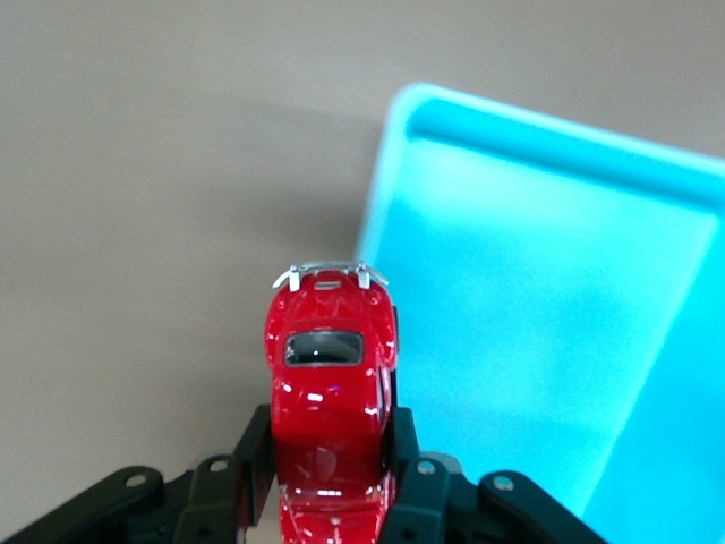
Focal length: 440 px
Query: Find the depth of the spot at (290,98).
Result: 291mm
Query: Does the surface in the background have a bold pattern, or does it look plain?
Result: It looks plain, with no bold pattern.
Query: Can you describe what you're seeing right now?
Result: I see a red toy car held between my black gripper fingers, with a bright blue plastic container beside it on a plain greyish surface.
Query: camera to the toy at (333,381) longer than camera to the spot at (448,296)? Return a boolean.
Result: False
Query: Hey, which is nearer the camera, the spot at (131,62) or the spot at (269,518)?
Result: The spot at (131,62)
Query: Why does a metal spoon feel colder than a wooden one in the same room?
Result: Metal conducts heat away from your hand faster than wood does.
